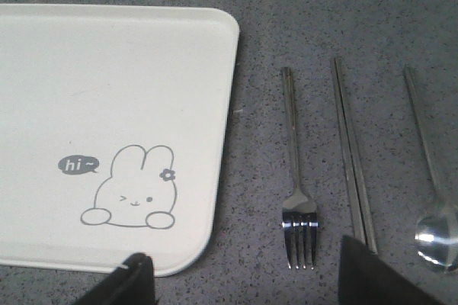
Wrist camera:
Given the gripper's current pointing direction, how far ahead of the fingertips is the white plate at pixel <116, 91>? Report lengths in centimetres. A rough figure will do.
24cm.
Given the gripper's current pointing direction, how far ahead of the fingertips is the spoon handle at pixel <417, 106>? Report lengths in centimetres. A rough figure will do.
21cm.
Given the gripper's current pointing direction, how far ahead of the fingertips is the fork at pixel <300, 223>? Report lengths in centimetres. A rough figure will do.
14cm.
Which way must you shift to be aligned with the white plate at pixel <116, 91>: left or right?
Left.
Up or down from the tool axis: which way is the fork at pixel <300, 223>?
Down.
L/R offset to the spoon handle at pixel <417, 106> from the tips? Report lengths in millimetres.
Right: 140mm.
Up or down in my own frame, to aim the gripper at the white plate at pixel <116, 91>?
Up.
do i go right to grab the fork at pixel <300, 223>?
Yes.
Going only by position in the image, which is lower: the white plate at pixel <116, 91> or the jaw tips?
The jaw tips.
